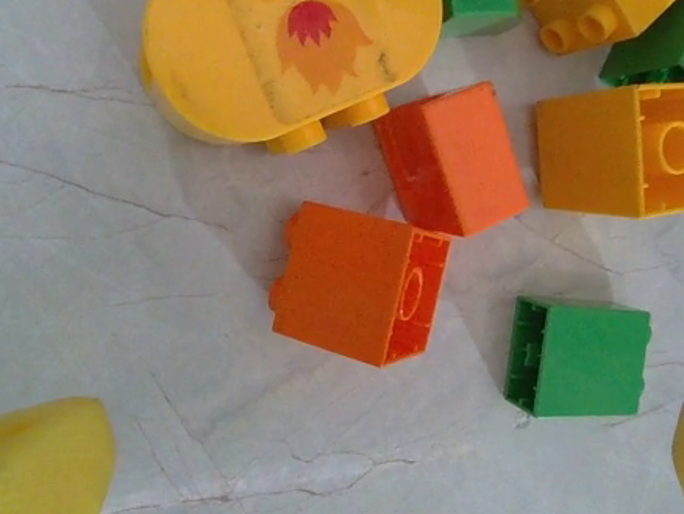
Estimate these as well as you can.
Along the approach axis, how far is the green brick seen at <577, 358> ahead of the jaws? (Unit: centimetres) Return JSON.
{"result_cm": 6.7}

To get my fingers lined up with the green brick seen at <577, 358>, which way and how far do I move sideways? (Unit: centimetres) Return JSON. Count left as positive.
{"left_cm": -5.3}

